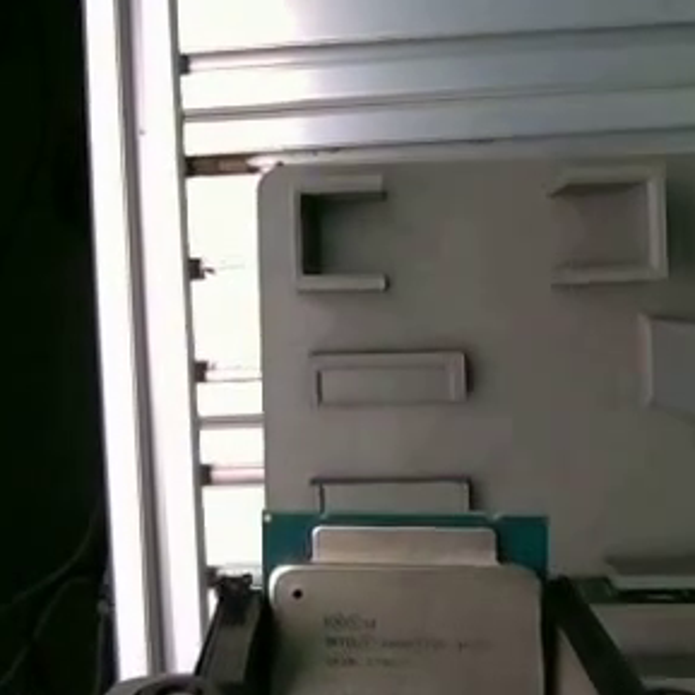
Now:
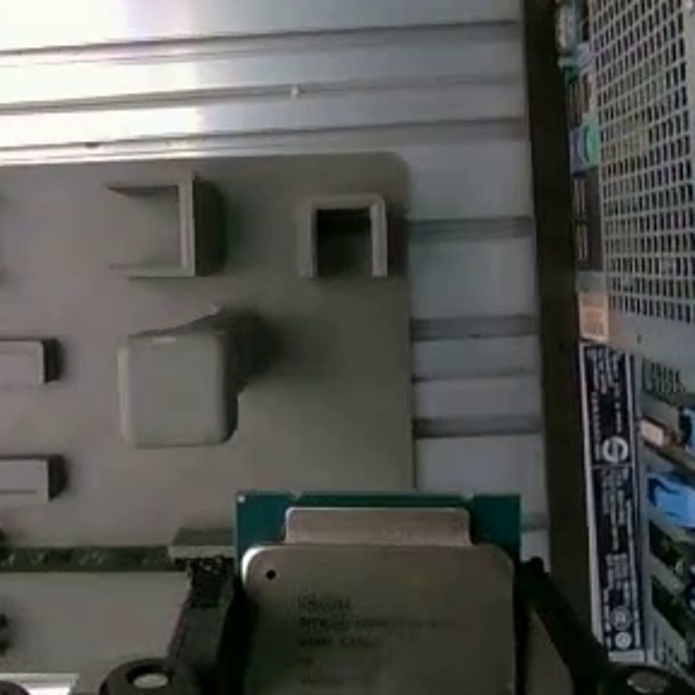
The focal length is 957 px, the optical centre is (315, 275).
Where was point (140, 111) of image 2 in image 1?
[550, 105]
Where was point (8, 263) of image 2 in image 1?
[420, 267]
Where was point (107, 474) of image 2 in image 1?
[519, 498]
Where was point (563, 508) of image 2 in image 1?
out of view
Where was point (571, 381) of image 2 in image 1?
out of view
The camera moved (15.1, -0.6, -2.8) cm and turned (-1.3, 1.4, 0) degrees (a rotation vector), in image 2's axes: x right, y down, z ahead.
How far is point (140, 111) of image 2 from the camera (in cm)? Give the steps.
Same point in image 1: (550, 105)
Lens distortion: small
Corrected for the turn = (550, 105) rotated by (1.3, -1.4, 0) degrees = (526, 84)
Disparity in x = 526 - 140 = 386 px
Pixels from centre = 526 - 315 = 211 px
Depth = (focal length * move right - pixels from centre * move ahead) / disparity = (957 * 15.1 - 211 * (-2.8)) / 386 = (14450.7 - (-590.8)) / 386 = 15041.5 / 386 = 39.0 cm
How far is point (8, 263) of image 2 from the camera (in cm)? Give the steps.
Same point in image 1: (420, 267)
Lens distortion: small
Corrected for the turn = (420, 267) rotated by (1.3, -1.4, 0) degrees = (396, 245)
Disparity in x = 396 - 8 = 388 px
Pixels from centre = 396 - 315 = 81 px
Depth = (focal length * move right - pixels from centre * move ahead) / disparity = (957 * 15.1 - 81 * (-2.8)) / 388 = (14450.7 - (-226.8)) / 388 = 14677.5 / 388 = 37.8 cm
